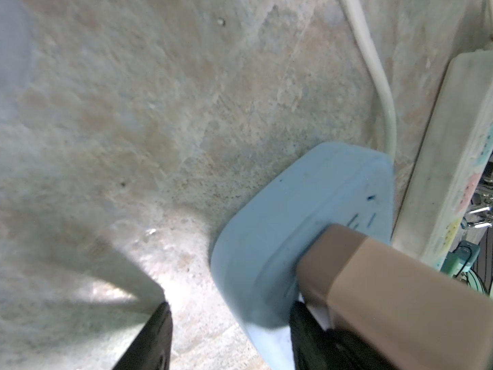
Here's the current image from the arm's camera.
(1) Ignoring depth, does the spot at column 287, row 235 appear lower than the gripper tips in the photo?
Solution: No
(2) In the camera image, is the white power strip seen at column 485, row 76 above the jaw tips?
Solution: Yes
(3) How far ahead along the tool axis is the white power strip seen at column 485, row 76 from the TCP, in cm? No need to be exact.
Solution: 11 cm
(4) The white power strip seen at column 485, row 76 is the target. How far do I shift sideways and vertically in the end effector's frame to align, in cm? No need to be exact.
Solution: Right: 17 cm, then up: 8 cm
